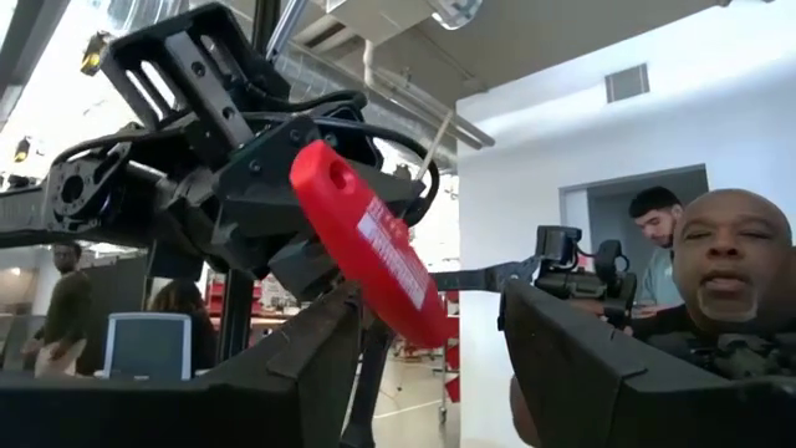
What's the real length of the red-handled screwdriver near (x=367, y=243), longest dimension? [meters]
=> 0.074 meters
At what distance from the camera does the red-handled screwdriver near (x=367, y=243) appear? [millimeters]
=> 110 millimeters
